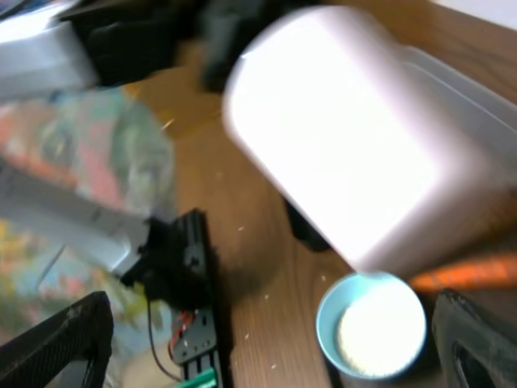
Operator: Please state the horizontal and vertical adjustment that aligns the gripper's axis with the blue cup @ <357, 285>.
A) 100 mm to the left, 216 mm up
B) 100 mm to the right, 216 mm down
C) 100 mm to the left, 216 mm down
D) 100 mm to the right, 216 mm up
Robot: B) 100 mm to the right, 216 mm down
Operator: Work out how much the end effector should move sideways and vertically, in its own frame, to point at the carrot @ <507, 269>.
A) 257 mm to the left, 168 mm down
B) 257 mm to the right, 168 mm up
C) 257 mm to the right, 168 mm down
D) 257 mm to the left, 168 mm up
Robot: C) 257 mm to the right, 168 mm down
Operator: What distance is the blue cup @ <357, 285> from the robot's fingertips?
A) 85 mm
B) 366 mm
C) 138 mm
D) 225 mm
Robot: B) 366 mm
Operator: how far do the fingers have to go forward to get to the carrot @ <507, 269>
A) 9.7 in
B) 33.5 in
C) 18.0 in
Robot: A) 9.7 in
